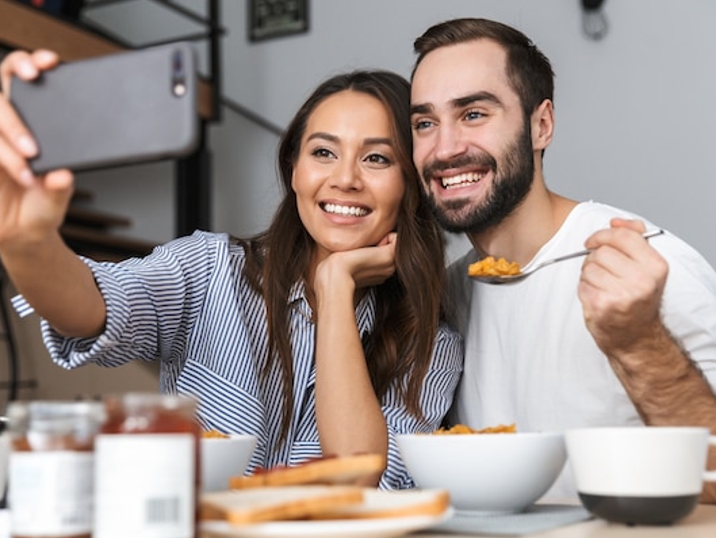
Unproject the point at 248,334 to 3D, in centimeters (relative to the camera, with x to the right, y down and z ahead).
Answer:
(-18, 11, 157)

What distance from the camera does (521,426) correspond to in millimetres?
1584

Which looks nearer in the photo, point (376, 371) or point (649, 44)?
point (376, 371)

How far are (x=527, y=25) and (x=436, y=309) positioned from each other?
269 centimetres

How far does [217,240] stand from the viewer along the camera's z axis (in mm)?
1637

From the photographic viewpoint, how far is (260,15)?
15.3 ft

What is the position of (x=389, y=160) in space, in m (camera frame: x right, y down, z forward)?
(0.06, -0.20, 1.73)

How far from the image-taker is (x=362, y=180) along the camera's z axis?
5.50 ft

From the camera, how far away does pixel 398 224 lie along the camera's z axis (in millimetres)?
1759

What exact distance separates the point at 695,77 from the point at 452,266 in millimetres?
2227

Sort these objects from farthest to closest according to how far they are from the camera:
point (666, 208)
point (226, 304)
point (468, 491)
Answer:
point (666, 208), point (226, 304), point (468, 491)

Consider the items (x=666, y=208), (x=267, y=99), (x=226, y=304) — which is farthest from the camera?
(x=267, y=99)

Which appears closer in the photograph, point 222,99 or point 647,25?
point 647,25

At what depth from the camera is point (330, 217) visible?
168 centimetres

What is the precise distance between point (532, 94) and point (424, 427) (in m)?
0.72

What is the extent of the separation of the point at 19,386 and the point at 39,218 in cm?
380

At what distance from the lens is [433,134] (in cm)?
172

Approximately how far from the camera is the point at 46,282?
1056 millimetres

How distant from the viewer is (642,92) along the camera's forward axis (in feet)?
12.3

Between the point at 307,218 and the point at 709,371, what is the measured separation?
2.39 ft

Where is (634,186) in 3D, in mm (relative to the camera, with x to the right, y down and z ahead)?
(1090, -326, 3704)

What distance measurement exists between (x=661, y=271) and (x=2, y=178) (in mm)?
744

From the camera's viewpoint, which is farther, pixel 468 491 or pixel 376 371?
pixel 376 371
